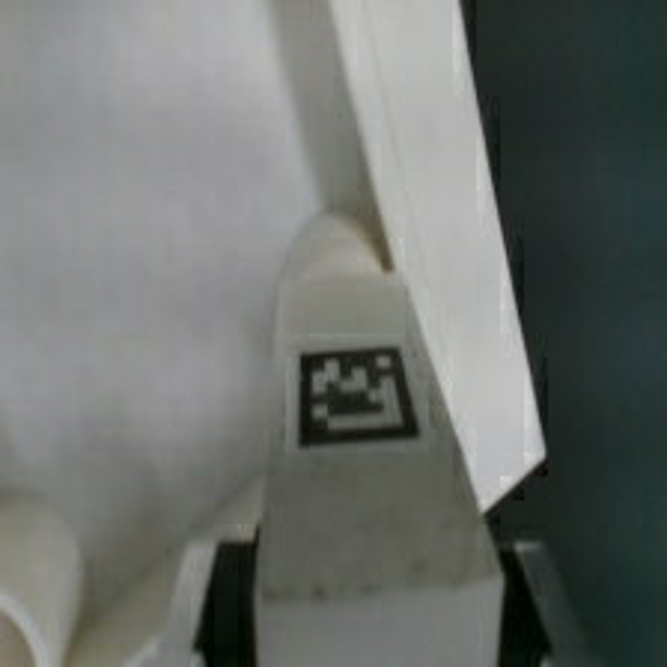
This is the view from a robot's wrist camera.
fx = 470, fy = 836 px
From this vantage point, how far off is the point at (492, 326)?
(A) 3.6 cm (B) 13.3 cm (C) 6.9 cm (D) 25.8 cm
(B) 13.3 cm

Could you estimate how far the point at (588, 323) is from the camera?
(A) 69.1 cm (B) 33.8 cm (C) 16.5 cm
(C) 16.5 cm

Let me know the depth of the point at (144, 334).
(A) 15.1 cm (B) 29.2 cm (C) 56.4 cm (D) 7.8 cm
(A) 15.1 cm

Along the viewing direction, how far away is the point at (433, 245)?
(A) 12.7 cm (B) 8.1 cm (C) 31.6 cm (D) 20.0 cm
(A) 12.7 cm

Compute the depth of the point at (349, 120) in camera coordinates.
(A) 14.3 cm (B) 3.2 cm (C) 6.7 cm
(A) 14.3 cm

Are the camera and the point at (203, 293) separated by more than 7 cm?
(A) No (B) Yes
(B) Yes

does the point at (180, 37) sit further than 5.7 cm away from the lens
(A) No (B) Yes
(B) Yes

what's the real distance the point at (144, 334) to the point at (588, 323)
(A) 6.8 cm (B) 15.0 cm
(B) 15.0 cm

